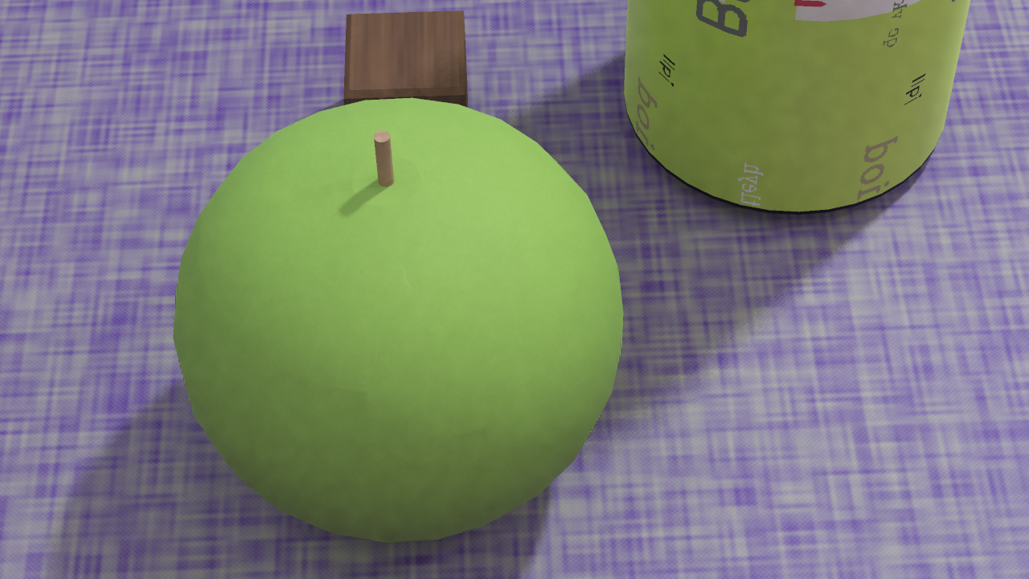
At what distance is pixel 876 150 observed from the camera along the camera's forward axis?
0.39 m

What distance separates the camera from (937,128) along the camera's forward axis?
1.337 ft

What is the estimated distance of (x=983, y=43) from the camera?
1.438 ft

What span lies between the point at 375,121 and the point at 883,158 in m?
0.11

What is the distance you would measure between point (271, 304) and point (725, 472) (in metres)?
0.10

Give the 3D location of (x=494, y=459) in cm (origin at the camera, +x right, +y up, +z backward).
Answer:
(-0.3, -2.7, -32.3)

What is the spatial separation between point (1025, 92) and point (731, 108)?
79mm

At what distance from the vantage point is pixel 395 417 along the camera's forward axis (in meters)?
0.32

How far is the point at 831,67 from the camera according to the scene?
37.2 centimetres

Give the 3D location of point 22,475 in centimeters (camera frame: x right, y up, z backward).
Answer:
(-8.9, -3.4, -37.3)

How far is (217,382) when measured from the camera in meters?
0.33

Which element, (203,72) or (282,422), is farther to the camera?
(203,72)

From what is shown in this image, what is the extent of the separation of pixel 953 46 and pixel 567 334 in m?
0.11

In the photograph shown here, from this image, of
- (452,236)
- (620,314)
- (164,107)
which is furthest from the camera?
(164,107)

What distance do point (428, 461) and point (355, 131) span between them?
55 mm

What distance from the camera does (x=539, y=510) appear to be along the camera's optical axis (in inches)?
14.42

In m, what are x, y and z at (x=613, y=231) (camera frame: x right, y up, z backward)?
(0.020, 0.012, -0.407)

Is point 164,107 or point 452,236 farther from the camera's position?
point 164,107

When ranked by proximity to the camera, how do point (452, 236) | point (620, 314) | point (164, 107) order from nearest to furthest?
point (452, 236) → point (620, 314) → point (164, 107)

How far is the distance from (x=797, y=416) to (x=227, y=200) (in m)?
0.12

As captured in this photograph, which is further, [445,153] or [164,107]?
[164,107]

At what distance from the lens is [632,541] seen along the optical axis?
362 mm

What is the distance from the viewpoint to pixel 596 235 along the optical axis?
1.109 ft
